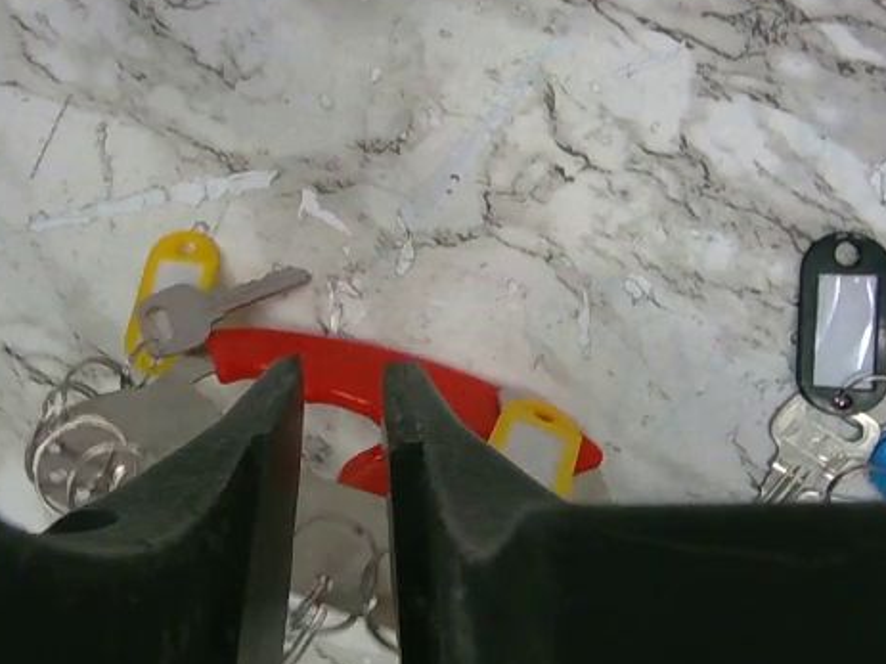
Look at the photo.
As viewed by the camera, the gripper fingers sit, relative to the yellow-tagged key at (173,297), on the right.
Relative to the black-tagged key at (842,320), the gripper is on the left.
